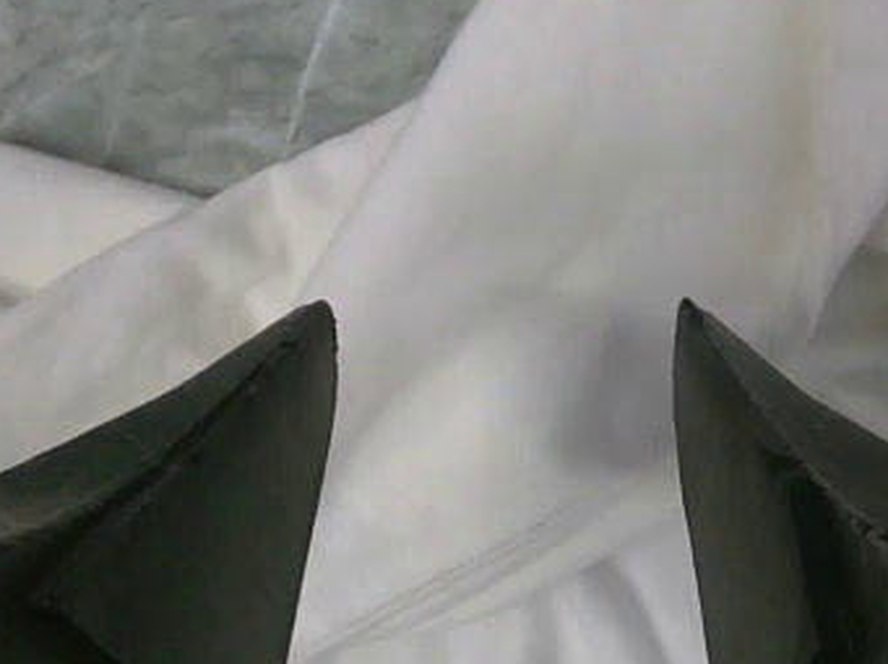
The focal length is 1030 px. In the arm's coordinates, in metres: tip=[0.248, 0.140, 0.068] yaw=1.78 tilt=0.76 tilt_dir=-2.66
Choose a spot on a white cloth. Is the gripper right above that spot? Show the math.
White cloth: pixel (855, 50)
Going straight down, the gripper lands at: (566, 275)
Error right in the picture ≈ 0.050 m
Error up in the picture ≈ 0.041 m
Picture right, in the arm's axes = (cos(yaw), sin(yaw)) = (cos(1.78), sin(1.78)) = (-0.208, 0.978)
Picture up, in the arm's axes = (-sin(yaw), cos(yaw)) = (-0.978, -0.208)
Move = error right · picture right + error up · picture up = 0.050 · (-0.208, 0.978) + 0.041 · (-0.978, -0.208) = (-0.050, 0.040) m
Goal = tip + move = (0.248, 0.140) + (-0.050, 0.040) = (0.198, 0.180) m
Distance to move = √((-0.050)² + 0.040²) = 0.064 m
Lined up (within 0.02 m)? 0.064 ≥ 0.02, so no
